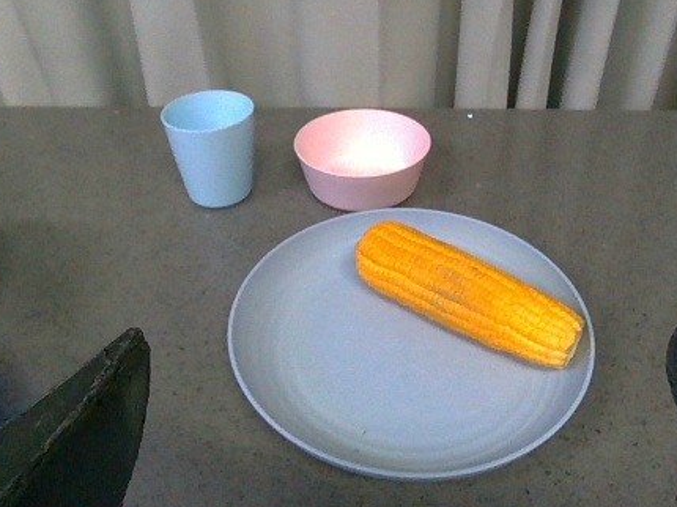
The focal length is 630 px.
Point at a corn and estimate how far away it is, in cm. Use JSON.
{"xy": [422, 273], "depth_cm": 40.4}
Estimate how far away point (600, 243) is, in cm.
50.6
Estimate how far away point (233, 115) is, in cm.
56.0
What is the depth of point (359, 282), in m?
0.458
